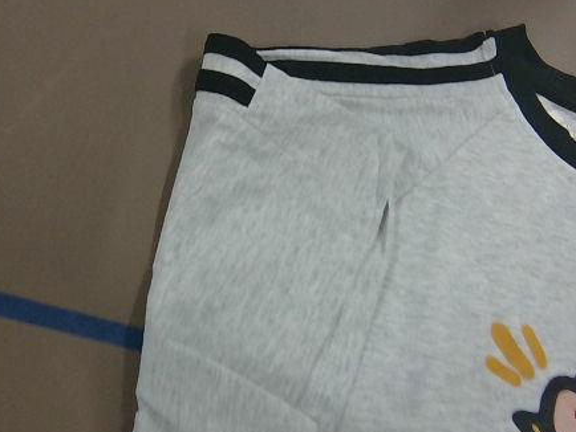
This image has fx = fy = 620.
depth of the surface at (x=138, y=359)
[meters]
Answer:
Approx. 0.28 m.
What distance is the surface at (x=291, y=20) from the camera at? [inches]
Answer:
Approx. 15 in.
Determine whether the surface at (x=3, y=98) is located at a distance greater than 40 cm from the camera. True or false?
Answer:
False.
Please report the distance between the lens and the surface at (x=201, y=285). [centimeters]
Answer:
Approx. 29 cm.
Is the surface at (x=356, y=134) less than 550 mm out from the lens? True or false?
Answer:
True.
